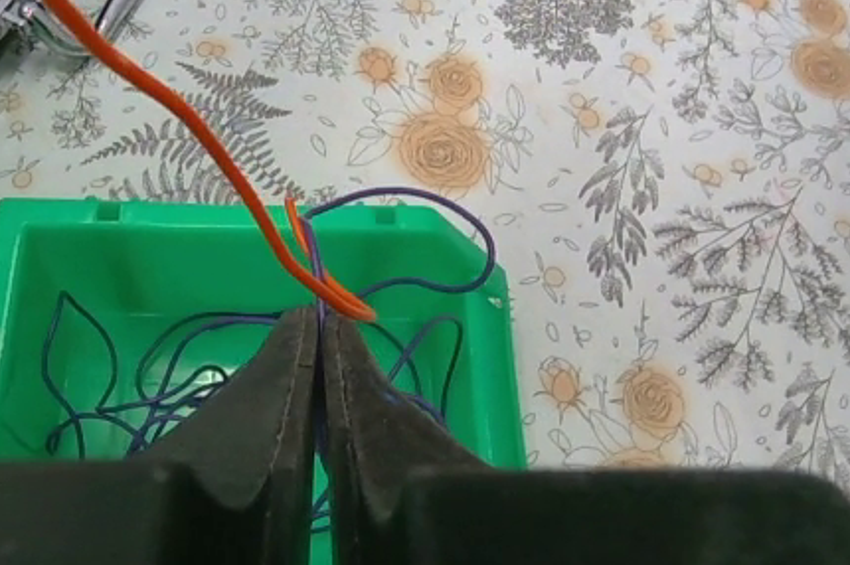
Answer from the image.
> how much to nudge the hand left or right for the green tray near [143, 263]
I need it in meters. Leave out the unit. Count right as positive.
-0.062
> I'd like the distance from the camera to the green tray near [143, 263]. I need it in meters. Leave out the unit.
0.265
